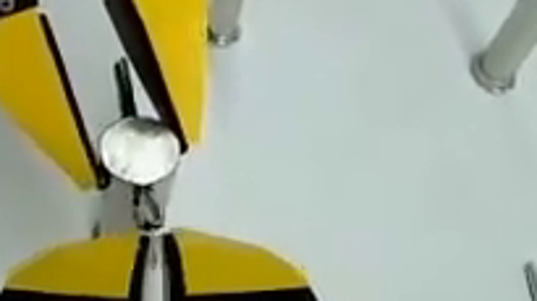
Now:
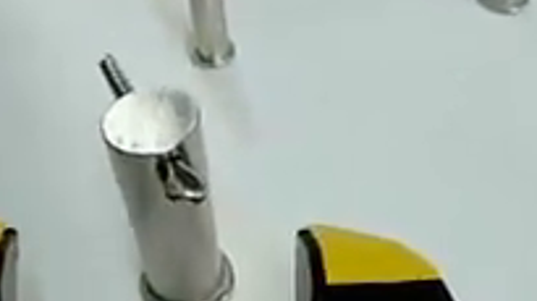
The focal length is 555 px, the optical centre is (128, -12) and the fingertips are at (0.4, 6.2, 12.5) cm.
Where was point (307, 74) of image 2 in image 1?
[294, 86]
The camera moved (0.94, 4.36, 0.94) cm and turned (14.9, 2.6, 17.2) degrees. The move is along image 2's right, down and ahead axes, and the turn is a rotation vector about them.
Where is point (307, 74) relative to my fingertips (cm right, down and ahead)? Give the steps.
Match in image 1: (294, 86)
Lens distortion: small
Without the rotation = (294, 86) rotated by (-14.9, -2.6, -17.2) degrees = (323, 186)
Disparity in y = 186 - 74 = 112 px
Pixels from centre = 186 - (-12) = 198 px
Depth = (focal length × move down - pixels from centre × move ahead) / disparity = (555 × 4.36 - 198 × 0.94) / 112 = (2419.8 - 186.12) / 112 = 2233.68 / 112 = 19.9 cm
Right of the camera ≈ 6.7 cm
Down from the camera ≈ 3.2 cm
From the fingertips = (right, down, depth) - fingertips = (6.7, 3.2, 19.9) - (0.4, 6.2, 12.5) = (6.3, -3.0, 7.4) cm
Between the fingers? no
